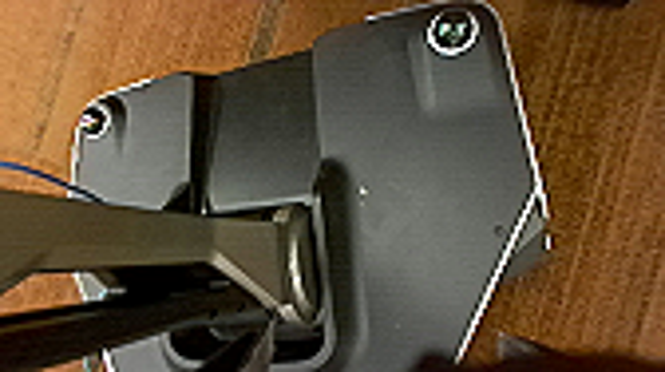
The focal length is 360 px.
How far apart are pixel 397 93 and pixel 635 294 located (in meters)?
0.50

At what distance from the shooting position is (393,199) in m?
0.39

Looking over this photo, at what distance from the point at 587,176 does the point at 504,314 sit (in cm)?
26.7

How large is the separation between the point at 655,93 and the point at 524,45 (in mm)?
211

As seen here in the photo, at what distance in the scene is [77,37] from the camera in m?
1.00

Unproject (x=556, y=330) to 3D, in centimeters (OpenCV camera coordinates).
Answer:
(36.4, 23.5, 57.9)

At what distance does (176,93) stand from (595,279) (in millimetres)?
715

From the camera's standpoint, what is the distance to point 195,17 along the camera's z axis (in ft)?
2.85

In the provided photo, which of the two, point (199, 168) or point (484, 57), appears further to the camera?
point (199, 168)

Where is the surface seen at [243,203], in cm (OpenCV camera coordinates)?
(-11.8, 2.4, 48.0)

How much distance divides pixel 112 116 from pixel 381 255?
467 mm

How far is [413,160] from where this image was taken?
15.53 inches

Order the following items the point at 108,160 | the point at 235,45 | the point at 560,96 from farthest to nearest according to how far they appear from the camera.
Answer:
the point at 235,45 → the point at 560,96 → the point at 108,160

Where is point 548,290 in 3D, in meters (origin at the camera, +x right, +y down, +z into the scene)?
(0.356, 0.173, 0.588)

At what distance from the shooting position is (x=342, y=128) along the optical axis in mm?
426

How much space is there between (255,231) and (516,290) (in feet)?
1.62

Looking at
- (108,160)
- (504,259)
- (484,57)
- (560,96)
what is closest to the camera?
(504,259)

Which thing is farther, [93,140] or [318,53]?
[93,140]

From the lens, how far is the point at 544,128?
0.61 meters

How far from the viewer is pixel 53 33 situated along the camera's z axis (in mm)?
1033

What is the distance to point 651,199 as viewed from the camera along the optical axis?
0.56 metres

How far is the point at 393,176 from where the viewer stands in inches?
15.57

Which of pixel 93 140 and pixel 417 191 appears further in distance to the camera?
pixel 93 140
